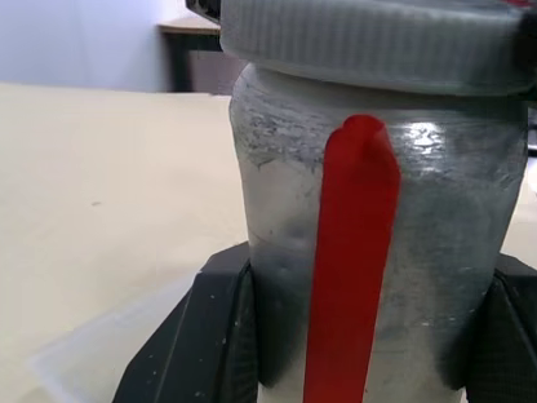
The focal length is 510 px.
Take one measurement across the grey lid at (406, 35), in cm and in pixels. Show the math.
Actual span ≈ 3.7 cm
Opposite edges: (222, 13), (511, 48)
Span in pixels = √((511 − 222)² + (48 − 13)²) = 291 px
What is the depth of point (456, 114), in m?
0.063
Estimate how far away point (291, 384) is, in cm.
8.3
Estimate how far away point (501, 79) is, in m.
0.061
